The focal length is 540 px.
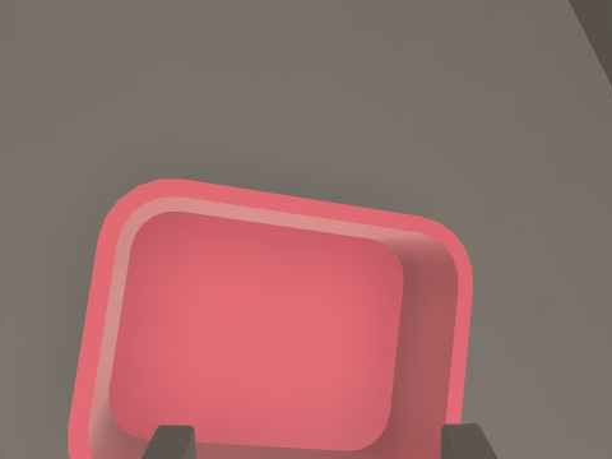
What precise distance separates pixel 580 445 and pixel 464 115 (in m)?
0.209

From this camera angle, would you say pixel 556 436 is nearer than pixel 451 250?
No

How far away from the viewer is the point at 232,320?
279mm

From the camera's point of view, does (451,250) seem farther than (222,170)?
No

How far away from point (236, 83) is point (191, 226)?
0.266 ft

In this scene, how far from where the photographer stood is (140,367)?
0.267 meters

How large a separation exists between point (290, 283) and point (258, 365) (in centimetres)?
4.5

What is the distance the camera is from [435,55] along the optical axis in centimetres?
31.9

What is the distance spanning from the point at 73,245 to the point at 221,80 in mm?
114

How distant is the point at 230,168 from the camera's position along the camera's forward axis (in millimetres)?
287

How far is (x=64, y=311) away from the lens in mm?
264

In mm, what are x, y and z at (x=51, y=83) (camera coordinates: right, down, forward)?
(-128, -73, 269)

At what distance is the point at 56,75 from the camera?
270 mm

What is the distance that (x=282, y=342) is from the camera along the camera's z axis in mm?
284

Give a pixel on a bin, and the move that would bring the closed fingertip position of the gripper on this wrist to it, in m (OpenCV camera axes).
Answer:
(270, 328), offset (-0.022, -0.007, 0.139)

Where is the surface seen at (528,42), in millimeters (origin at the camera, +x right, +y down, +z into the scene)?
(137, -115, 334)

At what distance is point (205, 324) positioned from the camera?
27.6cm
